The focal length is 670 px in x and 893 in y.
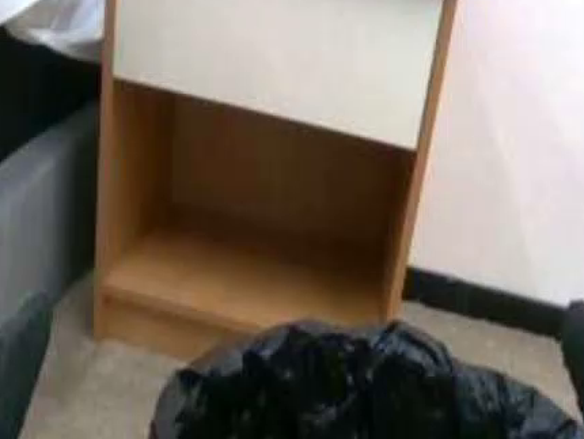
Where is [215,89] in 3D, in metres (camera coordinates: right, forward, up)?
(-0.092, 0.801, 0.115)

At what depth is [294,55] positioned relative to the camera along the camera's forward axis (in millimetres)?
779

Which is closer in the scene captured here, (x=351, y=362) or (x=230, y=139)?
(x=351, y=362)

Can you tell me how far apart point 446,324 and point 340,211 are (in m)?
0.230

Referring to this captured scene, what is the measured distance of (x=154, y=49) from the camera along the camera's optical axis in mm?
797

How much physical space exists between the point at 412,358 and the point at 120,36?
0.532 meters

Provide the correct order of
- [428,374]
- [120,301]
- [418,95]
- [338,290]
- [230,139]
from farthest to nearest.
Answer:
[230,139]
[338,290]
[120,301]
[418,95]
[428,374]

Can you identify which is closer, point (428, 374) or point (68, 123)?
point (428, 374)

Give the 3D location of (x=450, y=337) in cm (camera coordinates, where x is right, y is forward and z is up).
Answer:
(26.2, 110.2, -14.8)

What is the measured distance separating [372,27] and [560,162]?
0.488 metres

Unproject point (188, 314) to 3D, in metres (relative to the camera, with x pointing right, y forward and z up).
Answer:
(-0.140, 0.880, -0.096)

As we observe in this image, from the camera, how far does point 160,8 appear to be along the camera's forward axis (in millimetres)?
784

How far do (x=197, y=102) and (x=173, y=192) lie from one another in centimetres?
12.7

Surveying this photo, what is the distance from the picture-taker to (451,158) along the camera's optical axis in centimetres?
112.1

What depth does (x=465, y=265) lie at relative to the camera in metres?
1.158

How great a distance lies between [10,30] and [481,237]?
2.538ft

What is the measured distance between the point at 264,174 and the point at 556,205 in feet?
1.587

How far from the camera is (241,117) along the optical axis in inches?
44.60

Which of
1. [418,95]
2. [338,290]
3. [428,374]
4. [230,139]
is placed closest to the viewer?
[428,374]

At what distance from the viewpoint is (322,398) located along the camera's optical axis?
1.325 ft

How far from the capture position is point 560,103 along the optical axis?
1.078 metres

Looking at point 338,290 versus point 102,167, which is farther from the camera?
point 338,290

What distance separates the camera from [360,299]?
0.984 meters
